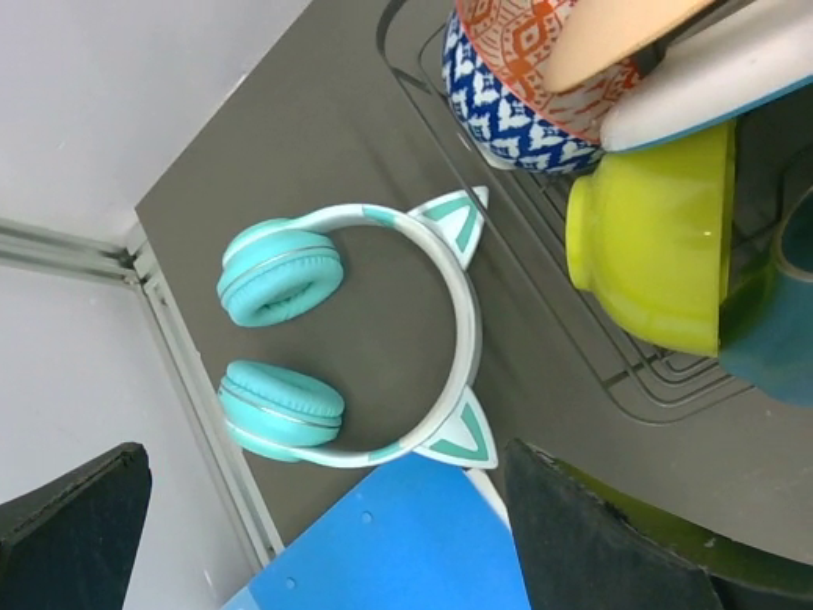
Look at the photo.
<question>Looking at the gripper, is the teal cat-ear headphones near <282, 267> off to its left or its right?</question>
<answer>Going by the photo, left.</answer>
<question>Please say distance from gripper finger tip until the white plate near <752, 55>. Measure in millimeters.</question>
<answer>The gap is 175 millimeters.</answer>
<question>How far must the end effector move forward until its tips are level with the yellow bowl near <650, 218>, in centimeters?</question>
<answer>Roughly 11.4 centimeters ahead of the tips.</answer>
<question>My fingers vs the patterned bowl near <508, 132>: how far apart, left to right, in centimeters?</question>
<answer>8.4 centimeters right.</answer>
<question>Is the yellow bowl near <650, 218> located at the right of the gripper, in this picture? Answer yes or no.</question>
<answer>yes</answer>
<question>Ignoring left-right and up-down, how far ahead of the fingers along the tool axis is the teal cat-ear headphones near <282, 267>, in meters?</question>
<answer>0.233 meters more.</answer>
